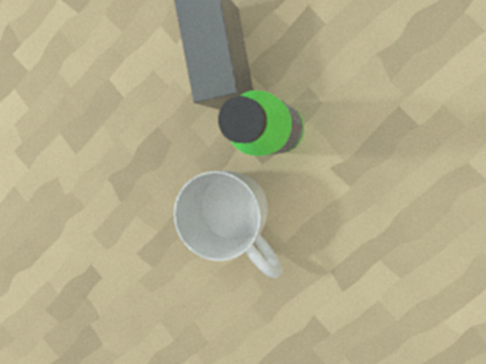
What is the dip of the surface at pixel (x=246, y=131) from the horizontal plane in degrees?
~0 deg

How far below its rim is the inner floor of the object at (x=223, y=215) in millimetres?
~58 millimetres

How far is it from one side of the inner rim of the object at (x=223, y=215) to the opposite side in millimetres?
~77 millimetres

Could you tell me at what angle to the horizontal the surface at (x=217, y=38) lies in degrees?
~0 deg

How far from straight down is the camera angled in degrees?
~15 deg

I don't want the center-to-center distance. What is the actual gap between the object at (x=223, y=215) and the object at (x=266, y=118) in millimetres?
~27 millimetres

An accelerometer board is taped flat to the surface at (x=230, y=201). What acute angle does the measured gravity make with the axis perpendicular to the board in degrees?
~0 deg

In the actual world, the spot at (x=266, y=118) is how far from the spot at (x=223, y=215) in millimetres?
~178 millimetres

